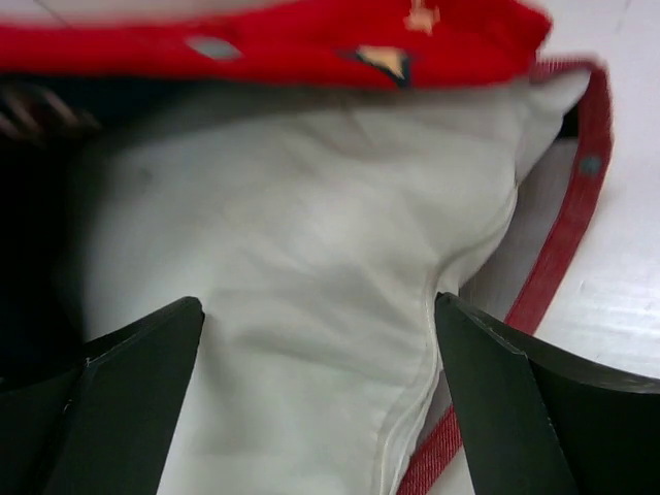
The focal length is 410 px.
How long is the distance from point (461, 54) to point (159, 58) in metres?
0.135

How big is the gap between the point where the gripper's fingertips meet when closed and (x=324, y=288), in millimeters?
8

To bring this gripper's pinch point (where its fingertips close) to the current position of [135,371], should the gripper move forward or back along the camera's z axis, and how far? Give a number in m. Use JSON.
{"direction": "back", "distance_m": 0.050}

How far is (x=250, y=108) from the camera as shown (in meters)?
0.169

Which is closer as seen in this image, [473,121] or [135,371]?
[135,371]

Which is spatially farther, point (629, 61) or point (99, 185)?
point (629, 61)

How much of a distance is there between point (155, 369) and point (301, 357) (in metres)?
0.058

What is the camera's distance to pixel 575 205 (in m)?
0.259

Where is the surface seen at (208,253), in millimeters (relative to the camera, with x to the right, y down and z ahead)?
(-48, 1, 160)

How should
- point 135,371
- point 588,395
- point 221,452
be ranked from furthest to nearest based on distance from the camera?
1. point 221,452
2. point 135,371
3. point 588,395

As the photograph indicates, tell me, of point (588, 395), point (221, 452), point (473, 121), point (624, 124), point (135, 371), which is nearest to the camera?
point (588, 395)

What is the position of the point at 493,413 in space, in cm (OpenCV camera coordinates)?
(3.9, 3.9, 9.7)

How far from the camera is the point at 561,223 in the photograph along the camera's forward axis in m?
0.261

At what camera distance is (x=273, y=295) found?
0.504 feet

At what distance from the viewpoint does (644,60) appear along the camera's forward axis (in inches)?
10.89

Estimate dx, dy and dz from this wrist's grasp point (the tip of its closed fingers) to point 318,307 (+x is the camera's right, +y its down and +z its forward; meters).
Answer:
(0.000, 0.002, 0.006)

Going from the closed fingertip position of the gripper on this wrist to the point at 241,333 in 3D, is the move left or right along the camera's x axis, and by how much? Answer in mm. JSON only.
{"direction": "left", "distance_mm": 28}

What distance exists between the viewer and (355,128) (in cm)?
17.2

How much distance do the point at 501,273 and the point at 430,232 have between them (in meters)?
0.124

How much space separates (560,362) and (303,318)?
92mm

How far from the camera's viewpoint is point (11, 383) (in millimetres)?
74

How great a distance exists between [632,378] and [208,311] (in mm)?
129

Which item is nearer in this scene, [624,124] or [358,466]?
[358,466]

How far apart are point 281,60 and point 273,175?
4.5 cm

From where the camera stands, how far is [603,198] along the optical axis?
25.5 cm

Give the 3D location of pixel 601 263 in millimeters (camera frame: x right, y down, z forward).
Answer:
(162, 8, 242)

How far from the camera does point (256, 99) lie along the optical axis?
0.170 meters
